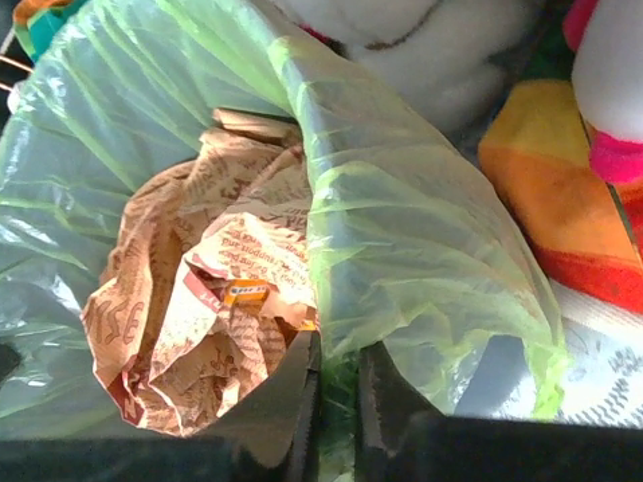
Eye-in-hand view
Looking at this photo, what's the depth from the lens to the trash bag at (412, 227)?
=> 15.3 centimeters
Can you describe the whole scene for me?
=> A translucent green plastic bag lies open with crumpled brown printed paper inside, and dark gripper fingers at the bottom of the view are at a fold of the bag. Around it are soft, plush-looking things in white, pink, orange, yellow and red. A pale patterned surface shows at the lower right.
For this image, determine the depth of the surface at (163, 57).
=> 26.7 centimeters
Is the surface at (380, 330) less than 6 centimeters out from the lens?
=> No
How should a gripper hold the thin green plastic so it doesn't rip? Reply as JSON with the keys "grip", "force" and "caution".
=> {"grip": "pinch a gathered fold of the plastic near the rim", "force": "gentle but firm enough not to slip", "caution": "avoid sharp tugs, since the thin film can stretch or tear"}
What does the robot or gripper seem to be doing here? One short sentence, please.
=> It seems to be gripping the edge of a green plastic bag that has crumpled paper in it.
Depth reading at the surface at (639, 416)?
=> 31.1 centimeters
